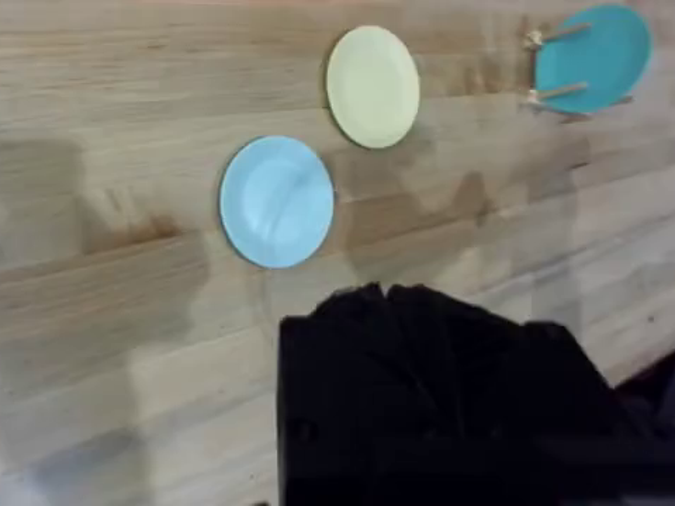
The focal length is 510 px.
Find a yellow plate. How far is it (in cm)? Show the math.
Location: (373, 75)
Opposite edges: (373, 27), (373, 146)
Span in pixels = 146 - 27 = 119 px
Actual span ≈ 11.3 cm
Depth = focal length * actual span / span in pixels = 510 * 11.3 / 119 = 48.4 cm
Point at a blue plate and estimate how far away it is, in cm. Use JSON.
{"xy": [601, 55], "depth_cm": 56.4}
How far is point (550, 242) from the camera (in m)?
0.668
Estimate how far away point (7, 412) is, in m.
0.358
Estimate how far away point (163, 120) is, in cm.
40.2
